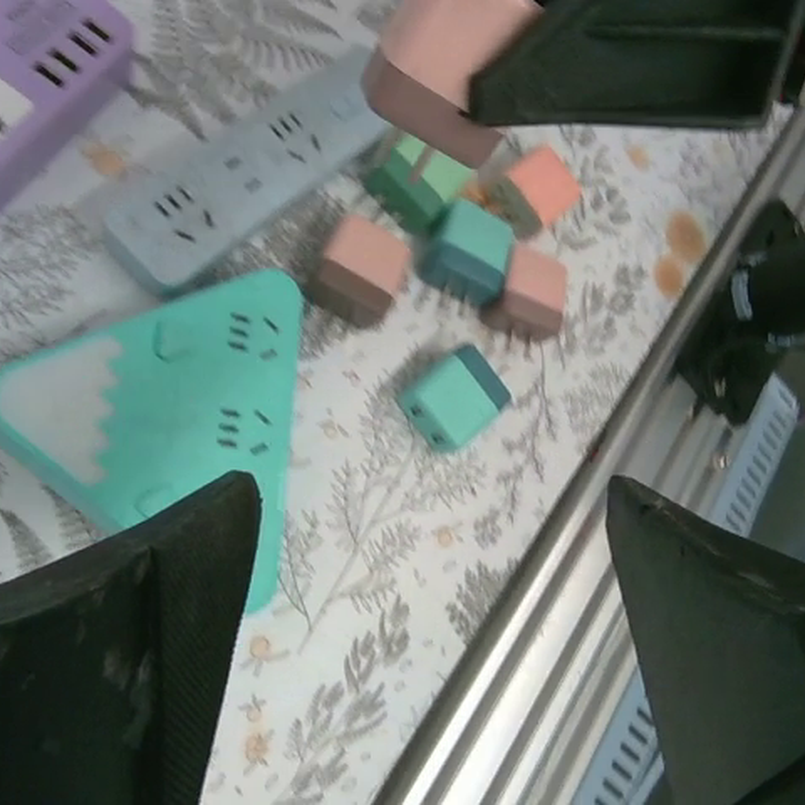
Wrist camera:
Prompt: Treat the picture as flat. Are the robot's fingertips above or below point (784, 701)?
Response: above

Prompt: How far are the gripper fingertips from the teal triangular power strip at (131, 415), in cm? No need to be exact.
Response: 15 cm

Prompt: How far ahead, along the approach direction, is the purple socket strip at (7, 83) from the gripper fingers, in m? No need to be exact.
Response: 0.18 m

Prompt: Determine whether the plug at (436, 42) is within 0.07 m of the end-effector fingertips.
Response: no

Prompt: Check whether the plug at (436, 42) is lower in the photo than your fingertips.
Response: no

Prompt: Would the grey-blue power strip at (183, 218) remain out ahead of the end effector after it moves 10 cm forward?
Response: yes

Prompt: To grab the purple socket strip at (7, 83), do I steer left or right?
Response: left

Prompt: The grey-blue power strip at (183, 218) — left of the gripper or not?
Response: yes

